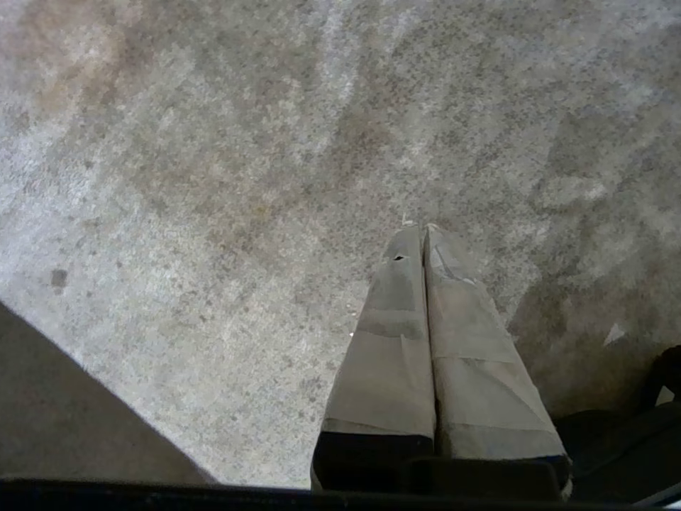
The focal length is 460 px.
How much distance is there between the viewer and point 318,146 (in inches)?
18.92

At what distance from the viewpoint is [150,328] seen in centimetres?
54.3

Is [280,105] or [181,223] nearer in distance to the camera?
[280,105]

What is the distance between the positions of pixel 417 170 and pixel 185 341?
0.33 metres

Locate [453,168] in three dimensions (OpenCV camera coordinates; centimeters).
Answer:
(11.8, -9.0, 47.1)

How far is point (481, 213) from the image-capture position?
477mm

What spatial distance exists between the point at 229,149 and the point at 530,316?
372 millimetres

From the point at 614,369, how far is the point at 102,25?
2.157 feet

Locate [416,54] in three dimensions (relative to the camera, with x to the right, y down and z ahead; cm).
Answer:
(7.6, -19.9, 45.2)

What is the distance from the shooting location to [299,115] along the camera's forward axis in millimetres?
476

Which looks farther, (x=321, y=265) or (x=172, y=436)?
(x=172, y=436)

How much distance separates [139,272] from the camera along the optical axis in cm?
53.0

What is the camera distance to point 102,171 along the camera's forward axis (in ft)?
1.68

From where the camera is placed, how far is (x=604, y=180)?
45.6 centimetres

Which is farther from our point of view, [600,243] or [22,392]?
[22,392]

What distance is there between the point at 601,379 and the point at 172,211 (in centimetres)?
51.6

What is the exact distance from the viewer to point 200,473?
57.7 cm

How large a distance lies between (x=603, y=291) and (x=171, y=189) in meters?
0.48

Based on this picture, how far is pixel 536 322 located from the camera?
1.625 ft

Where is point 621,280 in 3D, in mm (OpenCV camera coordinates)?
(306, 27, 476)

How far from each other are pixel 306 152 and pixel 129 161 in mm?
189
